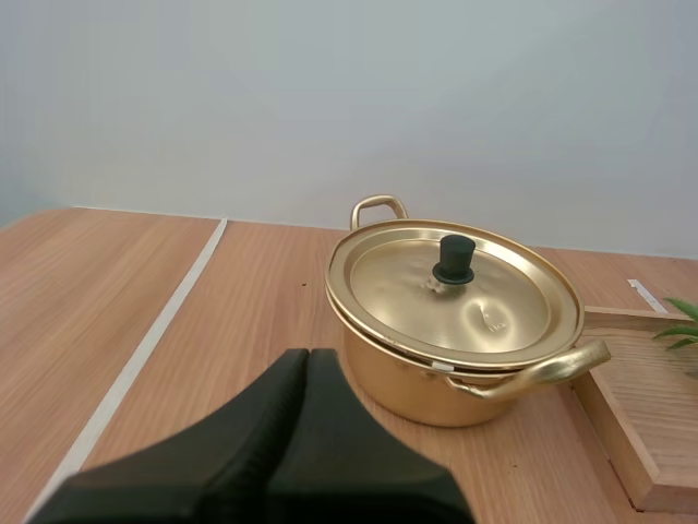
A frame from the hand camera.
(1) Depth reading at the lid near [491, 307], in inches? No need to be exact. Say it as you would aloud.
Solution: Ten inches
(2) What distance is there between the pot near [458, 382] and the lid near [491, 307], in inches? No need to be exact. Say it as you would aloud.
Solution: Two inches
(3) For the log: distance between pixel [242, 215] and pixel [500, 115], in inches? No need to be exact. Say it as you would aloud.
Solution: Twelve inches
